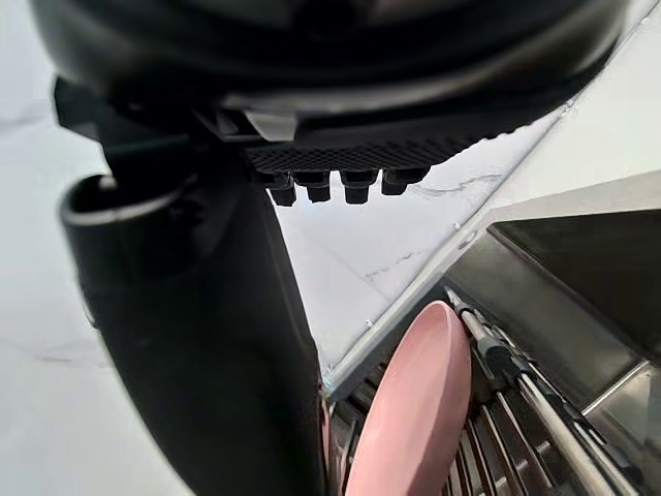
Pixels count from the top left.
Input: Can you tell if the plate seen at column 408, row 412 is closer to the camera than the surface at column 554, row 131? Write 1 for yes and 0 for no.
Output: 1
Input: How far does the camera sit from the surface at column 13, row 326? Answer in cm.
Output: Its depth is about 59.9 centimeters.
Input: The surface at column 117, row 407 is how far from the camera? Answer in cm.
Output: 61.5 centimeters from the camera.
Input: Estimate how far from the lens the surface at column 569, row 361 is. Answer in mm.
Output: That's 293 millimeters.
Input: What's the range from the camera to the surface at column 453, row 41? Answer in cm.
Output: About 4.3 centimeters.
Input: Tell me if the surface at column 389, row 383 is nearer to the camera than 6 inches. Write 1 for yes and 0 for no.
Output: 0
